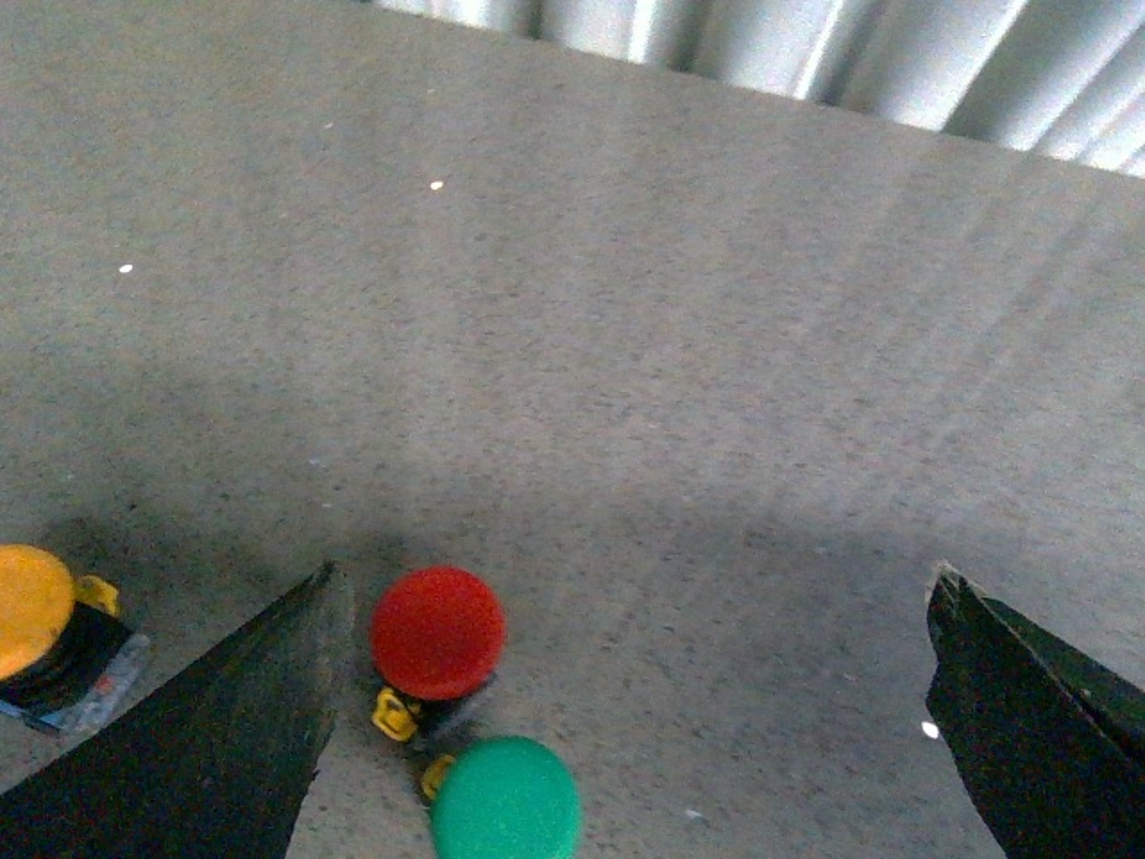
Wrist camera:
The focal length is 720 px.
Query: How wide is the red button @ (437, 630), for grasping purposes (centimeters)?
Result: 3.7 centimeters
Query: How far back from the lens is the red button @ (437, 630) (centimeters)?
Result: 19.6 centimeters
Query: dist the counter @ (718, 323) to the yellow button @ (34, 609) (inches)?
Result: 12.7 inches
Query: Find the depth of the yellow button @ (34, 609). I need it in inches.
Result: 7.2 inches
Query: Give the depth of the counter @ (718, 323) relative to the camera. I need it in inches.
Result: 15.5 inches
